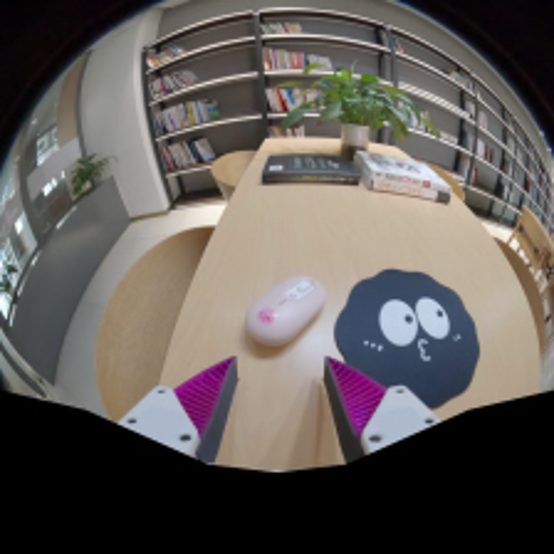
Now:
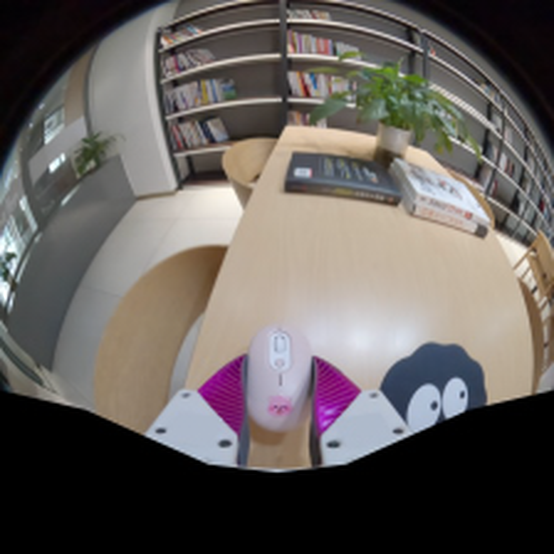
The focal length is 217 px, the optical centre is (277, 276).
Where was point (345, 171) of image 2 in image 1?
[311, 164]
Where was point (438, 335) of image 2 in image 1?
[400, 266]
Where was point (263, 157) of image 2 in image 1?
[245, 164]
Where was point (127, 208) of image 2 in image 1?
[123, 229]
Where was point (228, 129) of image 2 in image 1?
[214, 148]
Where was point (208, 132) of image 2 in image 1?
[196, 152]
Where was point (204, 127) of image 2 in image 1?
[191, 147]
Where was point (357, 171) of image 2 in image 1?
[322, 163]
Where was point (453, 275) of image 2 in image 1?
[412, 227]
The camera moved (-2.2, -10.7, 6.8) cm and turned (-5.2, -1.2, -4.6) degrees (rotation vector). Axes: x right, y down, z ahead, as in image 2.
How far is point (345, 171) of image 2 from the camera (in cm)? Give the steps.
Same point in image 1: (311, 164)
Lens distortion: too large to triangulate
Depth ≈ 42.6 cm
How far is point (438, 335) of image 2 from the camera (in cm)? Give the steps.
Same point in image 1: (400, 266)
Lens distortion: too large to triangulate
Depth ≈ 22.5 cm
